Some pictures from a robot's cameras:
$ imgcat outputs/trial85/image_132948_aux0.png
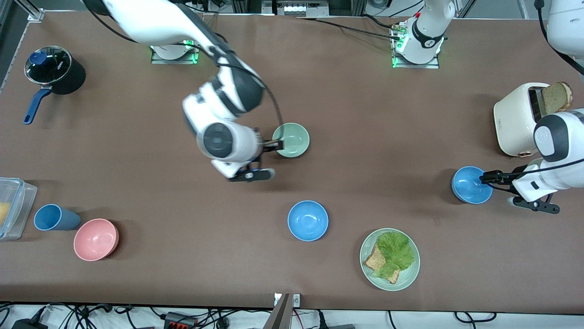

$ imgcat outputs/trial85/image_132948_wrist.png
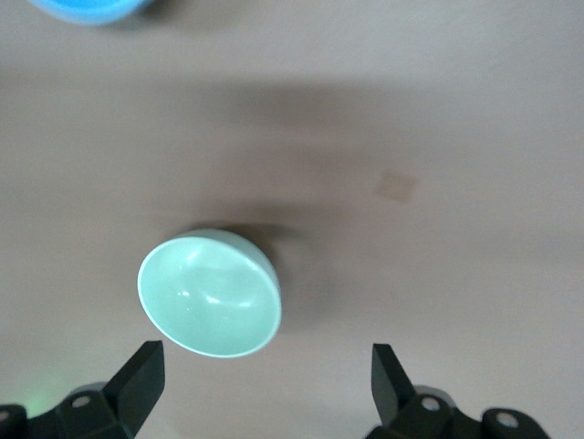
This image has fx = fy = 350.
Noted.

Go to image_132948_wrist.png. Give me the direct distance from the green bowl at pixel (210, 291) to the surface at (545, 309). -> 0.323 m.
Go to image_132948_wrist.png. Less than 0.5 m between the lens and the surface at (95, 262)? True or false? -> True.
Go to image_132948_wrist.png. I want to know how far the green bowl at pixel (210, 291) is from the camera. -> 0.361 m.
